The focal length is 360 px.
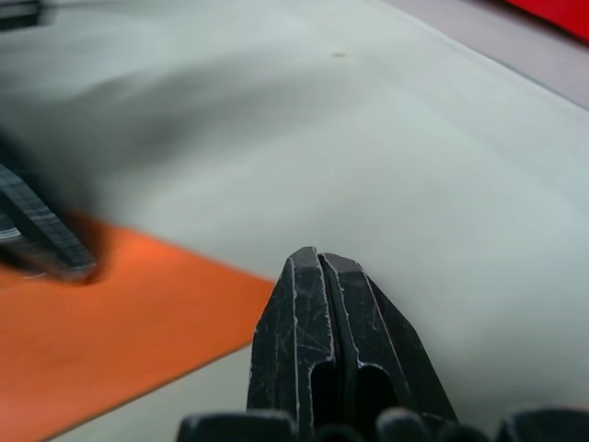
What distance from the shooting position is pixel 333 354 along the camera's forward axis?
6.0cm

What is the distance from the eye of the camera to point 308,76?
15.9 centimetres

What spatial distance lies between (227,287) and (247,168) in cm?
4.7

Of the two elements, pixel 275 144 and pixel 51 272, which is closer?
pixel 51 272

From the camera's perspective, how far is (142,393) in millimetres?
83

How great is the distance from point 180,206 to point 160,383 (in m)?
0.054

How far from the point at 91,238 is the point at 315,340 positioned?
8.2 centimetres

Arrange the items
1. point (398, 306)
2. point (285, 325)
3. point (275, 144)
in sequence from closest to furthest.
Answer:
1. point (285, 325)
2. point (398, 306)
3. point (275, 144)

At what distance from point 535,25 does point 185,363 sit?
8.45 inches

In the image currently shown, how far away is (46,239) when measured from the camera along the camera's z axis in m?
0.093

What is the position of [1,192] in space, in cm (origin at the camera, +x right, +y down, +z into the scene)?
(-7.1, -0.6, 8.6)

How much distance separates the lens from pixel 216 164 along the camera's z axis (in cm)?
12.8

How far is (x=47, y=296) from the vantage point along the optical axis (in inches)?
3.78

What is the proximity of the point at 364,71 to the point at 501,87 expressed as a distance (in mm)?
59

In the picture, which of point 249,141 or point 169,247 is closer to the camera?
point 169,247

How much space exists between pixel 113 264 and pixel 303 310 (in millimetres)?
62

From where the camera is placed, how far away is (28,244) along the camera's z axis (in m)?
0.091

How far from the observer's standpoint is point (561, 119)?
14.2 centimetres

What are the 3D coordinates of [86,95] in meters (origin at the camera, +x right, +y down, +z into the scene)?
(-0.087, -0.051, 0.148)

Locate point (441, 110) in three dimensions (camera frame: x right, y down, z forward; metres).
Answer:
(0.060, -0.044, 0.145)

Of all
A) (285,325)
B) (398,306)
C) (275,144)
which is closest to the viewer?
(285,325)

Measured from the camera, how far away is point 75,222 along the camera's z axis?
10.1cm
